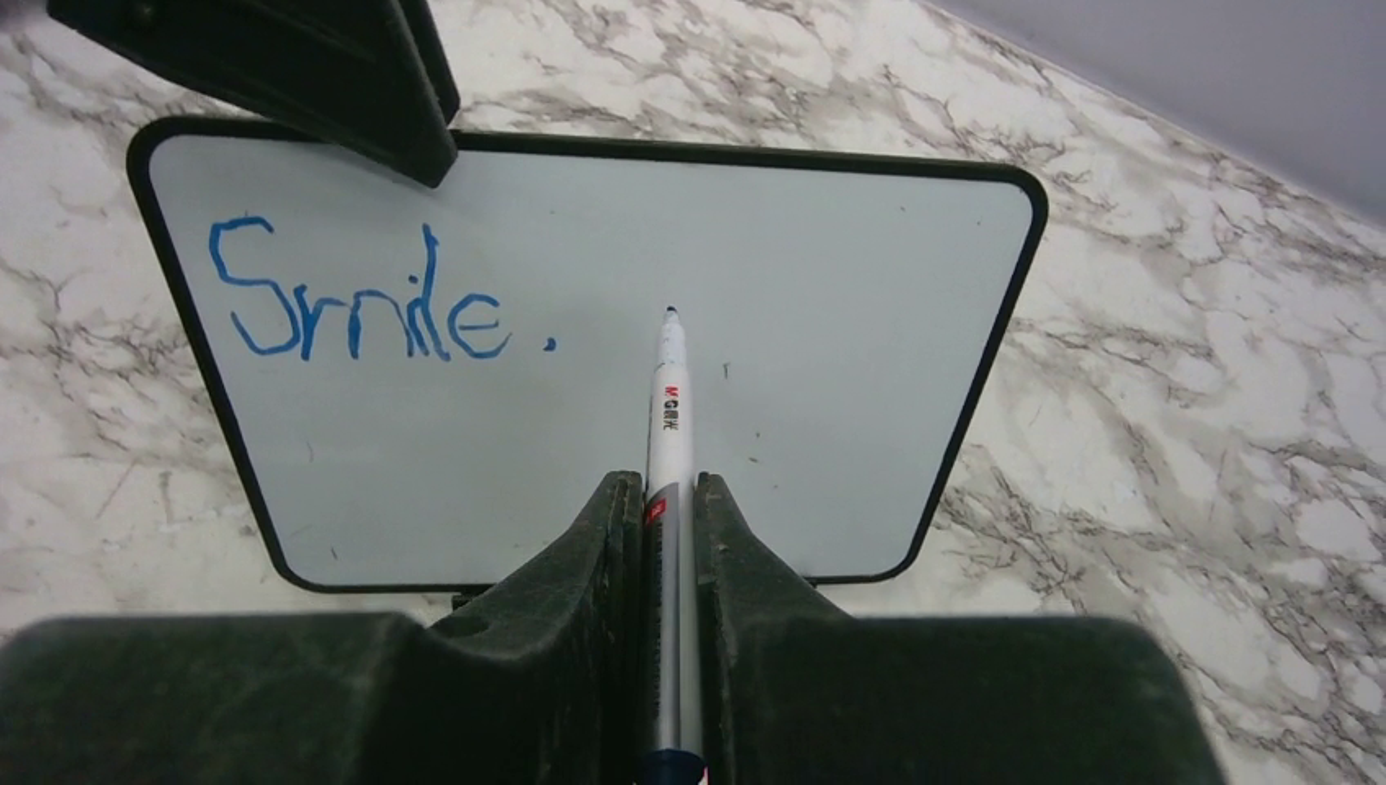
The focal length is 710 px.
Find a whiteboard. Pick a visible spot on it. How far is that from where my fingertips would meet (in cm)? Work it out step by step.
Where the fingertips would meet: at (672, 488), depth ~ 14.9 cm
Whiteboard: at (420, 322), depth ~ 25.1 cm
Ahead = object depth - fingertip depth = 25.1 - 14.9 = 10.2 cm
Right of the fingertips ~ -9.3 cm
Down from the fingertips ~ -4.5 cm
Distance = sqrt(ahead**2 + right**2 + down**2) = sqrt(10.2**2 + (-9.3)**2 + (-4.5)**2) = 14.5 cm
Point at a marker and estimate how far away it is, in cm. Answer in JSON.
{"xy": [670, 519], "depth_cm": 11.6}
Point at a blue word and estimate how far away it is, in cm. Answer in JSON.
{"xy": [304, 311], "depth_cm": 24.3}
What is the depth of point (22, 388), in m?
0.350
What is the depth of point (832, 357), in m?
0.279
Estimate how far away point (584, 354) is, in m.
0.265
